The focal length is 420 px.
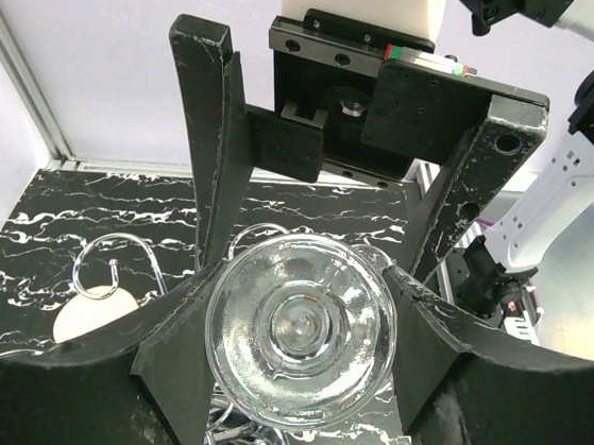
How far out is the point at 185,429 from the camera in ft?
0.313

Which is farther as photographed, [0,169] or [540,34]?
[0,169]

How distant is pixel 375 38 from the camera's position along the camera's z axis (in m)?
0.151

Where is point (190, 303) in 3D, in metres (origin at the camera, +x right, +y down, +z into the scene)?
(-0.026, 0.020, 0.103)

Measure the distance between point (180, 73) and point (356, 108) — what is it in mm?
78

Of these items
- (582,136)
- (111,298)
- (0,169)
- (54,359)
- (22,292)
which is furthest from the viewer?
(0,169)

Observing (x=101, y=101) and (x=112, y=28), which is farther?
(x=101, y=101)

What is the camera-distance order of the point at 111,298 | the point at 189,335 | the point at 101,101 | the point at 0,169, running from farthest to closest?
the point at 101,101 → the point at 0,169 → the point at 111,298 → the point at 189,335

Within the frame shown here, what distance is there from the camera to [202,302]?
0.357ft

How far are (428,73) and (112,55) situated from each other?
691 millimetres

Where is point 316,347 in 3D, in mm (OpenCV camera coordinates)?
(5, 35, 117)

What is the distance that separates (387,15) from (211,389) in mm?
136

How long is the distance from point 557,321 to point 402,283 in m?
0.671

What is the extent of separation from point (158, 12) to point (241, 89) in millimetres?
563

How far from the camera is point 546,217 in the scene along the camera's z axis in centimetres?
46.0

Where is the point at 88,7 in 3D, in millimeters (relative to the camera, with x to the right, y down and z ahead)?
(-317, -327, 632)

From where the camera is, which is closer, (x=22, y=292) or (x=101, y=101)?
(x=22, y=292)

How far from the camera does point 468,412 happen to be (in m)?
0.066

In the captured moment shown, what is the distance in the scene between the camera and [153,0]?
62.1 cm

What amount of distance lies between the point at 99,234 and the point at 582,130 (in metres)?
0.702

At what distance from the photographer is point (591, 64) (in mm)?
678

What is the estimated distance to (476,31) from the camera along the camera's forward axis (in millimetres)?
211

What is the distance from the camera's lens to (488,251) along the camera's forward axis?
0.556 m
